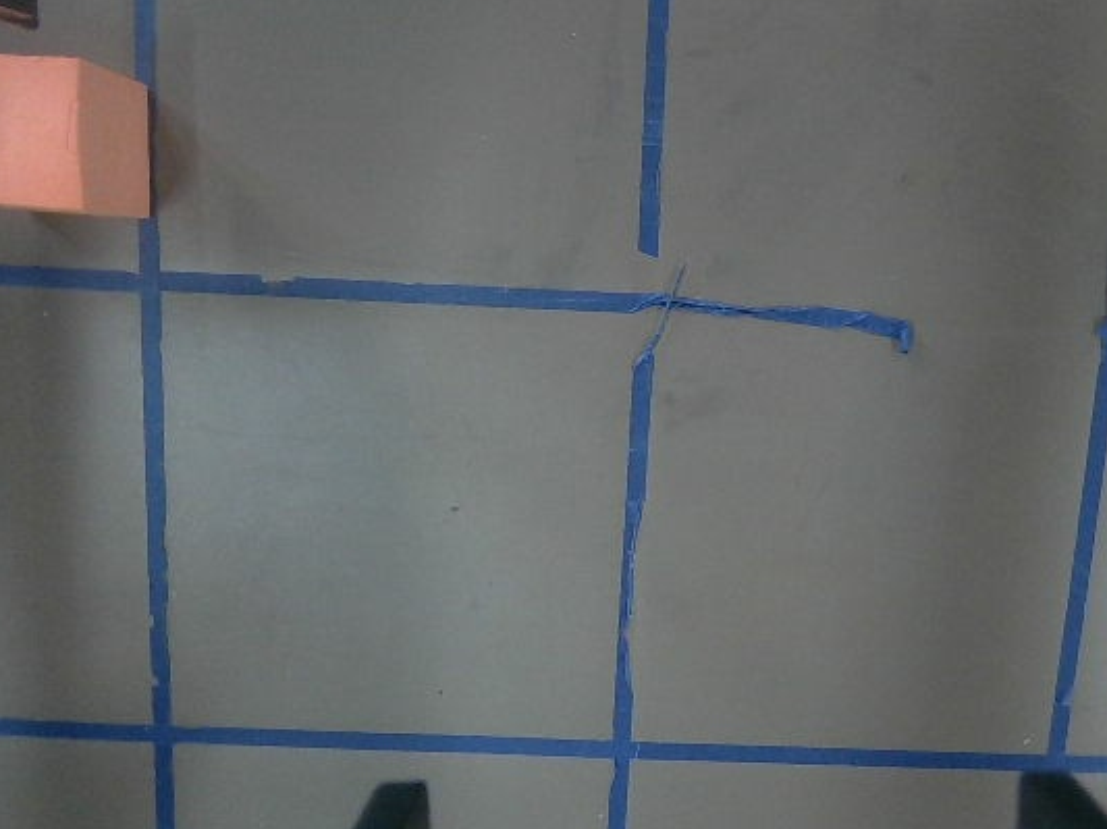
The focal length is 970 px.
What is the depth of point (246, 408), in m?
0.485
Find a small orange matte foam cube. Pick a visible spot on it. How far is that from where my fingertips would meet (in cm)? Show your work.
Where the fingertips would meet: at (717, 799), depth ~ 16.0 cm
Small orange matte foam cube: at (63, 121), depth ~ 40.3 cm
Forward = object depth - fingertip depth = 40.3 - 16.0 = 24.3 cm
Right of the fingertips ~ -25.6 cm
Down from the fingertips ~ -19.7 cm
Total distance = sqrt(forward**2 + right**2 + down**2) = sqrt(24.3**2 + (-25.6)**2 + (-19.7)**2) = 40.4 cm
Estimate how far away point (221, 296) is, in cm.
47.5
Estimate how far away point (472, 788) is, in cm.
52.3
